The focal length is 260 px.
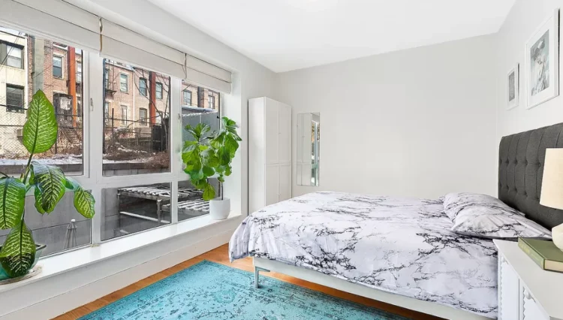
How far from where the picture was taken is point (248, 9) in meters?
2.60

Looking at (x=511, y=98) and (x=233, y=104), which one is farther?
(x=233, y=104)

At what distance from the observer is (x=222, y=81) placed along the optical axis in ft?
11.8

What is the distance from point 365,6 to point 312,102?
1879 mm

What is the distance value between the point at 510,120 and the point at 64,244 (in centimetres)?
427

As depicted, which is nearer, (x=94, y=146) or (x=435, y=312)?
(x=435, y=312)

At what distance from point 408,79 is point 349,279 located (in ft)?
9.56

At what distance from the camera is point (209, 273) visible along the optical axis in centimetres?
255

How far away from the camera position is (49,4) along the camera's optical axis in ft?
6.32

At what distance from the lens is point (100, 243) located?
244 cm

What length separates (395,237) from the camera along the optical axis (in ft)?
5.35

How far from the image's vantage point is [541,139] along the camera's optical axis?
1609mm

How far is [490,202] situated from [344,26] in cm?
224

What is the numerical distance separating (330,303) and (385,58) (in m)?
3.22

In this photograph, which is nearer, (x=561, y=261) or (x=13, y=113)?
(x=561, y=261)

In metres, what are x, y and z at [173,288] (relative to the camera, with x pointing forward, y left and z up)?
(2.26, 0.94, -1.11)

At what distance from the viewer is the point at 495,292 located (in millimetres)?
1362

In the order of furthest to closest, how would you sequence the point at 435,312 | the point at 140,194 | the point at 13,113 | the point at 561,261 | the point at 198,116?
the point at 198,116 > the point at 140,194 > the point at 13,113 > the point at 435,312 > the point at 561,261

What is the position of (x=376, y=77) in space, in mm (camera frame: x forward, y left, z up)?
(3758, -1365, 1182)

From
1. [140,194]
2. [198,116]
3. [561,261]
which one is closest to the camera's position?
[561,261]

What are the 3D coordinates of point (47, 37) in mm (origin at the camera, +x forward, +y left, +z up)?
(1947, 1742, 909)

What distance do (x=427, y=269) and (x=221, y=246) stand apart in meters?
2.52

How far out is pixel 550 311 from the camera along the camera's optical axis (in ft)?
2.37
